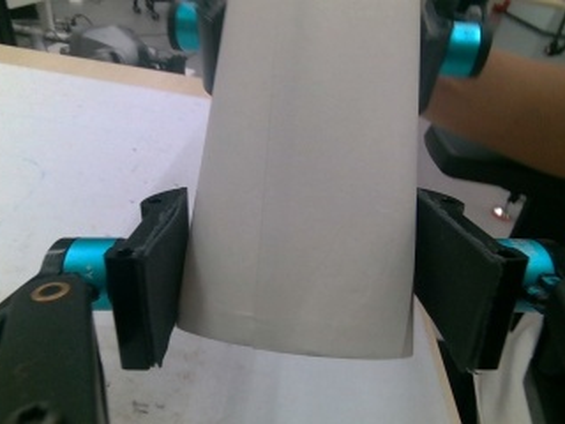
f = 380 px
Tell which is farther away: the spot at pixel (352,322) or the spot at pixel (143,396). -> The spot at pixel (143,396)
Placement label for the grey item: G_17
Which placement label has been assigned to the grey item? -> The placement label assigned to the grey item is G_17.
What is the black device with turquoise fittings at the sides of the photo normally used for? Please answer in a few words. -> Grasping and holding objects
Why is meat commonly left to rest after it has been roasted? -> Resting helps the meat retain its juices when it is carved.
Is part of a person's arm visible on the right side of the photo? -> Yes, part of a person's arm is visible on the right side.
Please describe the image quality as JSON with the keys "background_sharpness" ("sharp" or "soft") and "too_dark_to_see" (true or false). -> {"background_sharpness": "soft", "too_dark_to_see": false}
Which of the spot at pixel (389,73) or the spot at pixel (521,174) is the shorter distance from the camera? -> The spot at pixel (389,73)
